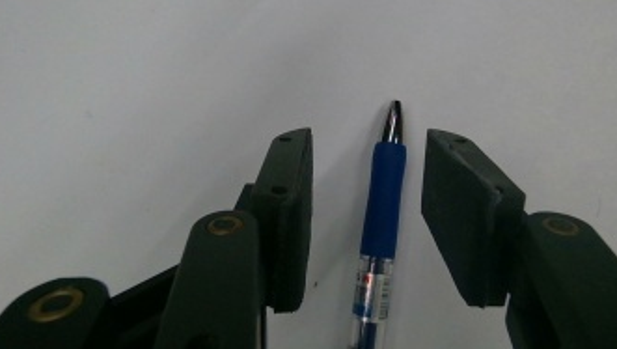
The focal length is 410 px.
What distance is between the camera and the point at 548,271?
0.061 metres

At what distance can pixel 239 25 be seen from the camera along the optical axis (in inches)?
6.22

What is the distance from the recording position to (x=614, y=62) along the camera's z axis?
0.468ft

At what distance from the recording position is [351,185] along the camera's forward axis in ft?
0.482

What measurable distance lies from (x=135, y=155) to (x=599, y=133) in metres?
0.173

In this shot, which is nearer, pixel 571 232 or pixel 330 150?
pixel 571 232

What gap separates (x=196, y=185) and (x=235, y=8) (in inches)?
2.78

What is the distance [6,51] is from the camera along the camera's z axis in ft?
0.543

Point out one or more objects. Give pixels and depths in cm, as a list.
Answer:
- pen (379, 215): 13.5 cm

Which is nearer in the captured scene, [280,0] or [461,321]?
[461,321]

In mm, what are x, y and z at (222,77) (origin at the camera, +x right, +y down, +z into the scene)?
(-32, -37, 156)

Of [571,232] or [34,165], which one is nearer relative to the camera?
[571,232]

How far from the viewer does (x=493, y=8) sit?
149mm

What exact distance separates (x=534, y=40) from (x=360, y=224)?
0.097 meters

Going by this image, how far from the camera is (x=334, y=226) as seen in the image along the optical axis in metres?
0.146

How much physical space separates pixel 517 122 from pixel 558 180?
0.026 meters

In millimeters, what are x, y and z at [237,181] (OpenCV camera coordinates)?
(-25, 3, 151)

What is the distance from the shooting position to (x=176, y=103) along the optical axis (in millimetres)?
157
